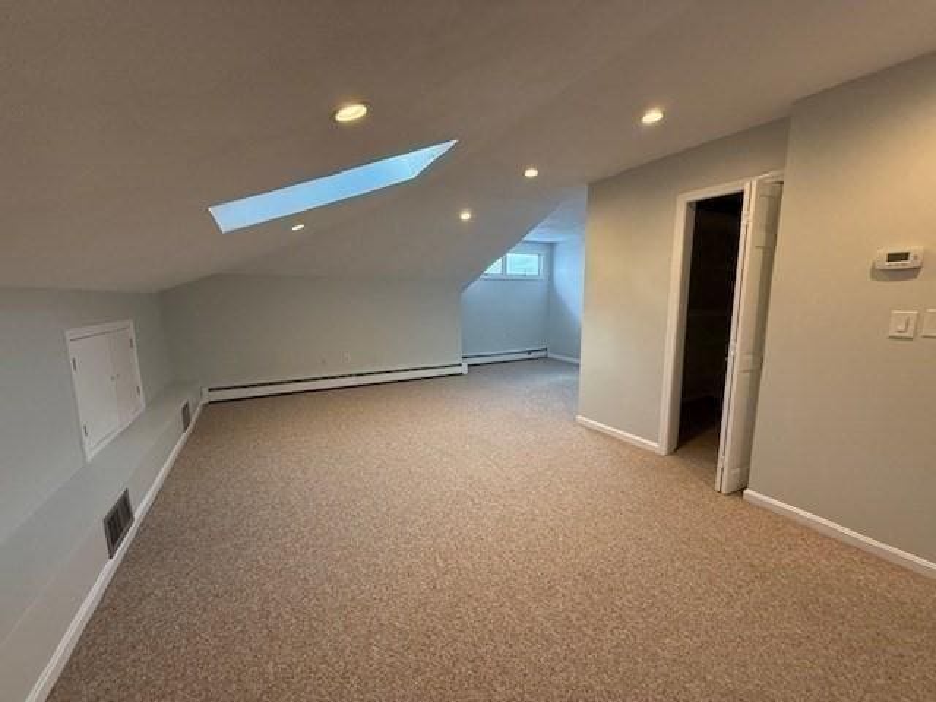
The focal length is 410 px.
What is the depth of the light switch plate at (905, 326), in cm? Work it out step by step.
Endpoints: (888, 324), (917, 324)
True size ≈ 13.4 cm
Apparent size = 917 - 888 = 29 px
Distance from the camera = focal length * true size / apparent size = 410 * 13.4 / 29 = 189.4 cm
